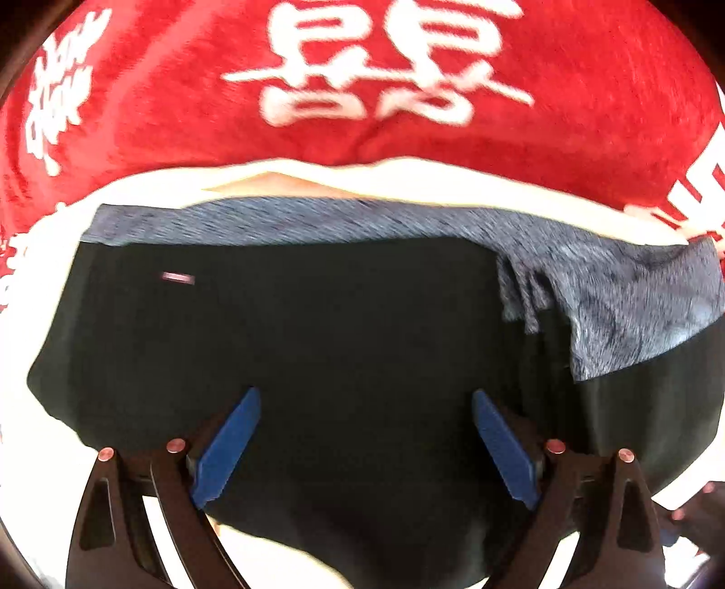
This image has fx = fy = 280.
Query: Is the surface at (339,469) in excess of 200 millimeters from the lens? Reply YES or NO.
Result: NO.
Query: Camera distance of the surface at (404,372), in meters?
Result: 0.124 meters.
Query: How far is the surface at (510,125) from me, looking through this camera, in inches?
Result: 5.1 inches.
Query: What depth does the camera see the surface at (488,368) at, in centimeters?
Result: 12.1 centimeters.
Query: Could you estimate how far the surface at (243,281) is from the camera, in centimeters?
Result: 14.5 centimeters.
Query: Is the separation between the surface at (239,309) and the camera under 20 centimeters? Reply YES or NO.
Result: YES.
